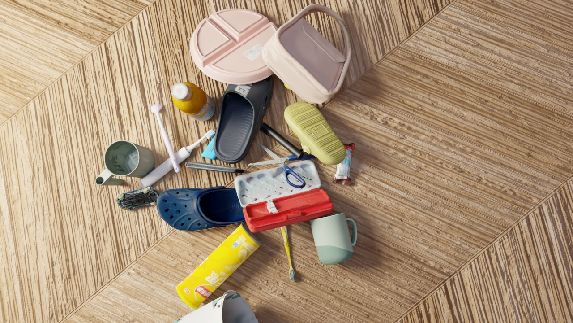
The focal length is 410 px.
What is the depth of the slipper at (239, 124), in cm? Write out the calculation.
Edge pixels: (268, 77), (232, 163)
True size across the view: about 22.2 cm
Size in pixels = sqrt((268 - 232)^2 + (163 - 77)^2) = 93 px
Distance = focal length * true size / size in pixels = 410 * 22.2 / 93 = 97.9 cm
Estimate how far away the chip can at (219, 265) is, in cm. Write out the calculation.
Edge pixels: (183, 301), (252, 232)
True size across the view: about 22.7 cm
Size in pixels = sqrt((252 - 183)^2 + (301 - 232)^2) = 98 px
Distance = focal length * true size / size in pixels = 410 * 22.7 / 98 = 95.0 cm
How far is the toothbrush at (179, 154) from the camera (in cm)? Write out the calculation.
Edge pixels: (141, 186), (213, 130)
True size across the view: about 22.5 cm
Size in pixels = sqrt((213 - 141)^2 + (186 - 130)^2) = 91 px
Distance = focal length * true size / size in pixels = 410 * 22.5 / 91 = 101.4 cm
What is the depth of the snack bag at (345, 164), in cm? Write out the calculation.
Edge pixels: (346, 144), (341, 184)
True size across the view: about 9.7 cm
Size in pixels = sqrt((346 - 341)^2 + (184 - 144)^2) = 40 px
Distance = focal length * true size / size in pixels = 410 * 9.7 / 40 = 99.4 cm
